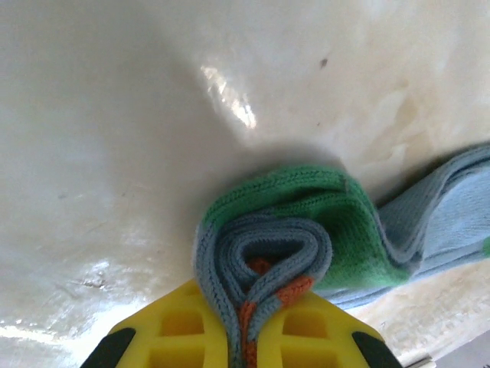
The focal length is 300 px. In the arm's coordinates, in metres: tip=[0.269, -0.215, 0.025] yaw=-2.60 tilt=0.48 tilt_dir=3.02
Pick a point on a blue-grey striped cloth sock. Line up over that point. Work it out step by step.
Blue-grey striped cloth sock: at (264, 253)
Going straight down, the gripper lands at: (228, 263)
Offset right in the image ~ 0.007 m
Offset up in the image ~ 0.018 m
Image right, in the arm's axes = (cos(yaw), sin(yaw)) = (cos(-2.60), sin(-2.60)) = (-0.857, -0.516)
Image up, in the arm's axes = (-sin(yaw), cos(yaw)) = (0.516, -0.857)
Move = offset right * image right + offset up * image up = 0.007 * (-0.857, -0.516) + 0.018 * (0.516, -0.857) = (0.003, -0.019) m
New position = tip + move = (0.269, -0.215) + (0.003, -0.019) = (0.272, -0.234) m
Distance to move = sqrt(0.003**2 + (-0.019)**2) = 0.019 m
Lined up before the move (within 0.02 m)? 0.019 < 0.02, so yes
